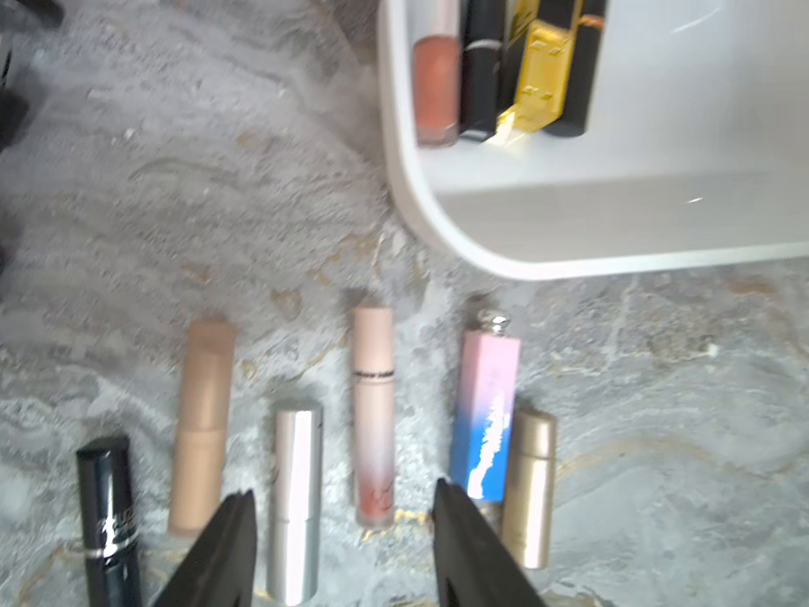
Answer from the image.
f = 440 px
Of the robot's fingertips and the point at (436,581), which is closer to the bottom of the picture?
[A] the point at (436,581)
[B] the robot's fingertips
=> A
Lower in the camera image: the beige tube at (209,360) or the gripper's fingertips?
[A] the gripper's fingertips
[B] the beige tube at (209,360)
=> A
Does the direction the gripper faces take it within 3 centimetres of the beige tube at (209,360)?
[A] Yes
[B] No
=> B
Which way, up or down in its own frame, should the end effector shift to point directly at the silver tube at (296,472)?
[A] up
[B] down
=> B
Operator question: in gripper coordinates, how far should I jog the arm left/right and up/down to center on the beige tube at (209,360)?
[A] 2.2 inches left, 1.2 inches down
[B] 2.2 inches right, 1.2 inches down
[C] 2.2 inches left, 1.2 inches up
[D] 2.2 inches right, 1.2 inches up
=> A
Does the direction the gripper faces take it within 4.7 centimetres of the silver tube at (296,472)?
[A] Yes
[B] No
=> B
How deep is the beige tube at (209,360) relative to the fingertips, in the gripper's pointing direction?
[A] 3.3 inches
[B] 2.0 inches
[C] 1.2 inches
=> A
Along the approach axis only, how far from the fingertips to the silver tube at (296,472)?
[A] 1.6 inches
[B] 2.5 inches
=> B
